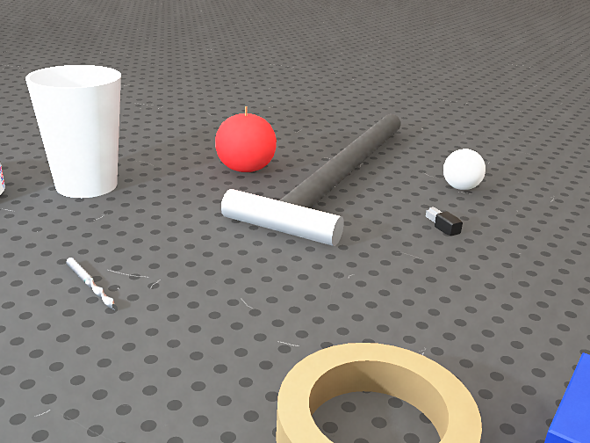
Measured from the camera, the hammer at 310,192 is 60.0 cm away.
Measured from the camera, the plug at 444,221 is 58.1 cm away.
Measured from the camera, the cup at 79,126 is 57.9 cm away.
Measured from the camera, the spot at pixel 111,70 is 62.2 cm away.
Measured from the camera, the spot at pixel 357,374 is 38.7 cm away.
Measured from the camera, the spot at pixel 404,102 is 96.0 cm away.
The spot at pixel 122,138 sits 77.2 cm from the camera.
